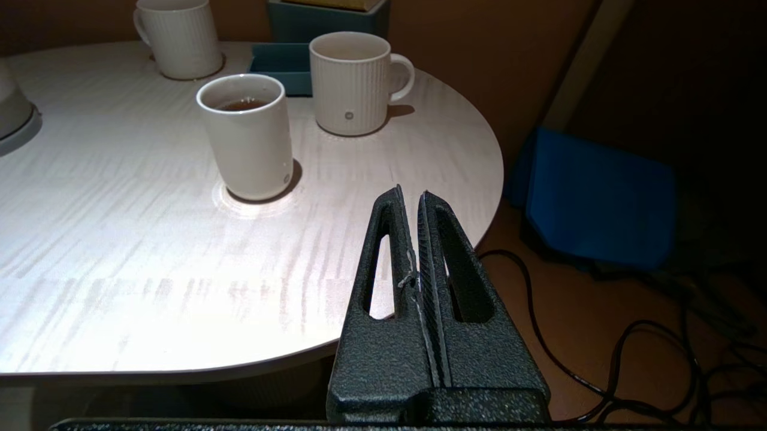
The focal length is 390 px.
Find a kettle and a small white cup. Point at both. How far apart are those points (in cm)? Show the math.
Kettle: pixel (20, 115), depth ≈ 44.4 cm
Small white cup: pixel (174, 24), depth ≈ 52.7 cm
Offset in the image plane ≈ 20.0 cm
Depth offset = 52.7 − 44.4 = 8.3 cm
Distance = √(offset in the image plane² + depth offset²) = √(20.0² + 8.3²) = 21.7 cm
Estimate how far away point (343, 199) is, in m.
0.389
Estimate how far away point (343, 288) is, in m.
0.312
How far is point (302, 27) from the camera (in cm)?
58.4
